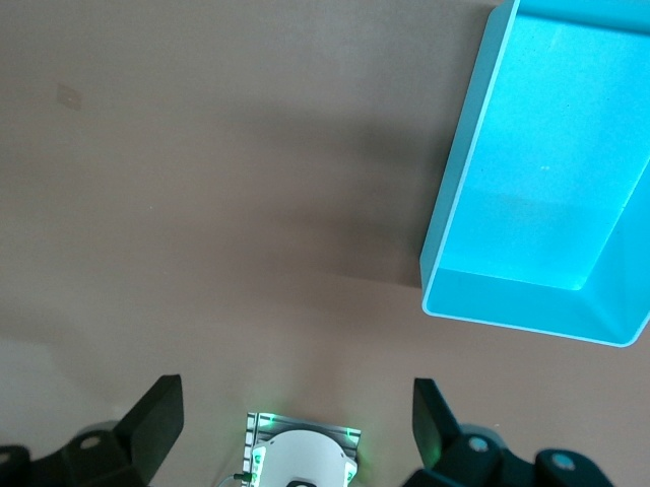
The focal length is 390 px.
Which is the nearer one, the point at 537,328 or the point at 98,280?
the point at 537,328

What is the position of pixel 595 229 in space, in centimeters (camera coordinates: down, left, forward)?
(-1.9, -33.1, 48.1)

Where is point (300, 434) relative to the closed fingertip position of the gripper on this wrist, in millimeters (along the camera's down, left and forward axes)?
(258, 35, 491)

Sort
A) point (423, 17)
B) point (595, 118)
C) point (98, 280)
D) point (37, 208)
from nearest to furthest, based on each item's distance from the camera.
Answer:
point (423, 17) → point (595, 118) → point (37, 208) → point (98, 280)

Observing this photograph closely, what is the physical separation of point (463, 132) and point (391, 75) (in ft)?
0.33

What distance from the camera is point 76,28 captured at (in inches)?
16.80

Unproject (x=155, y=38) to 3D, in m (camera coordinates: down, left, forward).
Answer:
(-0.226, 0.187, 0.424)

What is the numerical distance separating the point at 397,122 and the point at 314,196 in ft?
0.43

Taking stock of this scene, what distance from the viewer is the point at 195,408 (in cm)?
67.6

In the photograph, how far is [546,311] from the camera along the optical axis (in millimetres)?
466

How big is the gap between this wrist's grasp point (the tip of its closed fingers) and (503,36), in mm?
321

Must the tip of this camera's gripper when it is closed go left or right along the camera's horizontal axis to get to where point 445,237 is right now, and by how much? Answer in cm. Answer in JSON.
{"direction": "right", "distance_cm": 13.1}

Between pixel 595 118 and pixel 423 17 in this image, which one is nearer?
pixel 423 17

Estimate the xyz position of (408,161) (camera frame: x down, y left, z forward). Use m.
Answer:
(-0.098, -0.095, 0.462)

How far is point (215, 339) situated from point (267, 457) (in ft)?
0.73

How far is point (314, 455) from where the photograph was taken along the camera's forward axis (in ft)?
2.08

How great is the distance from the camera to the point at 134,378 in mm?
657

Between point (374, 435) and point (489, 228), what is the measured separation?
0.41 m

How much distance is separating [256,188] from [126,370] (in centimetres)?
40.7

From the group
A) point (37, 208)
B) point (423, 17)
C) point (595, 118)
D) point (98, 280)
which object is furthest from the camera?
point (98, 280)

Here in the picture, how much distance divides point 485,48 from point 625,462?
2.303 feet

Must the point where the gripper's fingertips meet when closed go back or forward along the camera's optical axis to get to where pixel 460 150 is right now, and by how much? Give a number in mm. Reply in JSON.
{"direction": "forward", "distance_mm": 233}

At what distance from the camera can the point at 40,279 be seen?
1.907 feet

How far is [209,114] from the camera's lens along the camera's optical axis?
0.46 m

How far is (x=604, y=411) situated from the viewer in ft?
1.98

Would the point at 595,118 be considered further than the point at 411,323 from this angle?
No

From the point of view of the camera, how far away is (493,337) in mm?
561
